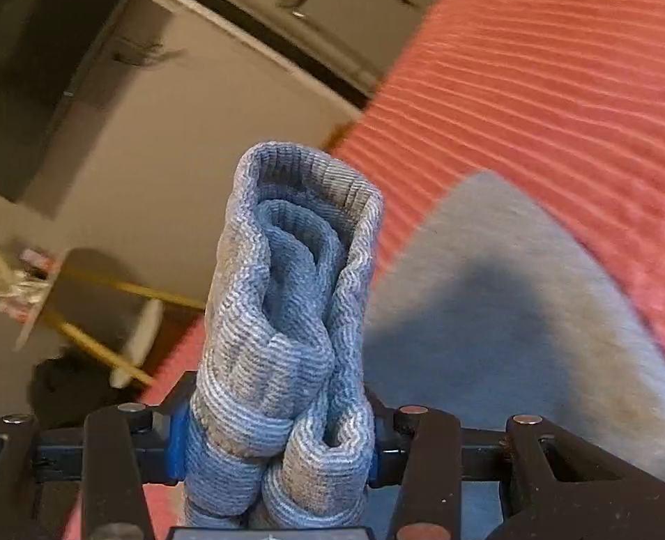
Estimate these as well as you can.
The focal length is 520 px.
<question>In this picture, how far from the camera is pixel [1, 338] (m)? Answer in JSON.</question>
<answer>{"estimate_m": 2.00}</answer>
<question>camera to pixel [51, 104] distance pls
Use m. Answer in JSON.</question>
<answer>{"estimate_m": 1.61}</answer>
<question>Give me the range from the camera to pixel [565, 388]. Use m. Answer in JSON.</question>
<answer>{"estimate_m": 0.22}</answer>
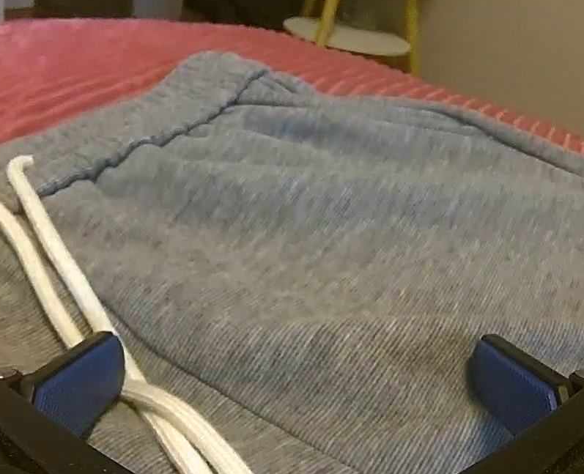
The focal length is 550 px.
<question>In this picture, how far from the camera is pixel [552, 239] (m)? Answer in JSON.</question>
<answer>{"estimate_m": 0.23}</answer>
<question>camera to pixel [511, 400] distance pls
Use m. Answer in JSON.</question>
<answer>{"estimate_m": 0.12}</answer>
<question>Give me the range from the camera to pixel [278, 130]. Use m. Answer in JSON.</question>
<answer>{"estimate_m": 0.29}</answer>
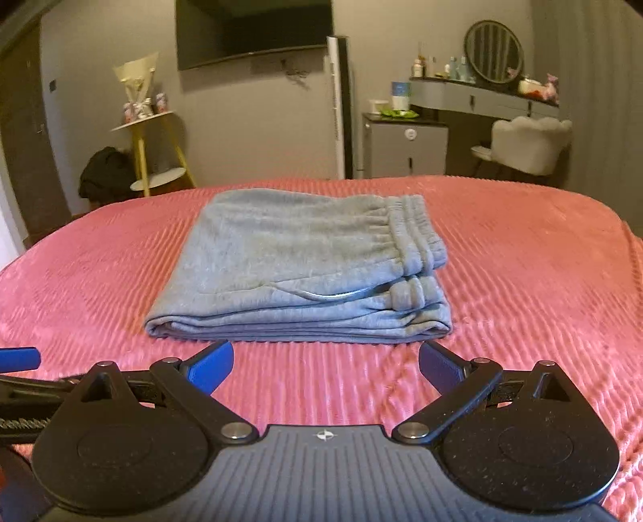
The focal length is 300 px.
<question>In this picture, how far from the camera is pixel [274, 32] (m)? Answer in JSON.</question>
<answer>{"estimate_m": 1.34}</answer>
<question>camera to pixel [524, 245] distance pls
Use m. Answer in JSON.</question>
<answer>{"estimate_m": 0.39}</answer>
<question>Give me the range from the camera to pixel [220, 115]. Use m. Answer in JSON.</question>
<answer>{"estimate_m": 1.67}</answer>
